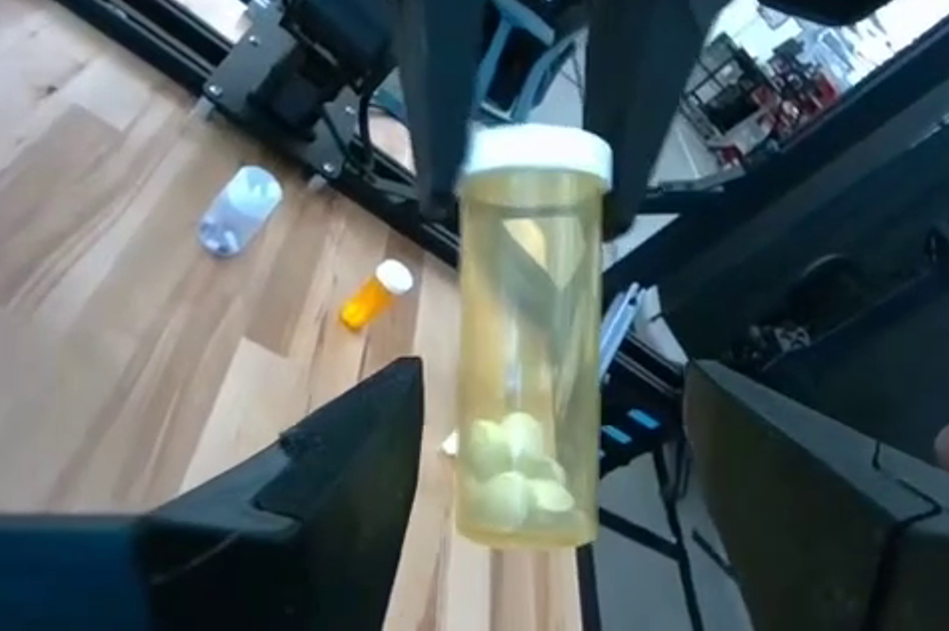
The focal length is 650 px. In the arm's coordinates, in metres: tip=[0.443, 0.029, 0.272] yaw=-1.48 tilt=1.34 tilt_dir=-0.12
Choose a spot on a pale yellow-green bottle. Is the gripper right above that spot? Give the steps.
Pale yellow-green bottle: pixel (528, 342)
Going straight down, the gripper lands at: (567, 391)
Gap right in the image ≈ -0.014 m
Gap up in the image ≈ -0.003 m
Image right, in the arm's axes = (cos(yaw), sin(yaw)) = (cos(-1.48), sin(-1.48)) = (0.091, -0.996)
Image up, in the arm's axes = (-sin(yaw), cos(yaw)) = (0.996, 0.091)
Move = gap right * image right + gap up * image up = -0.014 * (0.091, -0.996) + (-0.003) * (0.996, 0.091) = (-0.004, 0.014) m
Target = tip + move = (0.443, 0.029) + (-0.004, 0.014) = (0.439, 0.043) m
Distance to move = sqrt((-0.004)^2 + 0.014^2) = 0.015 m
Lined up (within 0.02 m)? 0.015 < 0.02, so yes
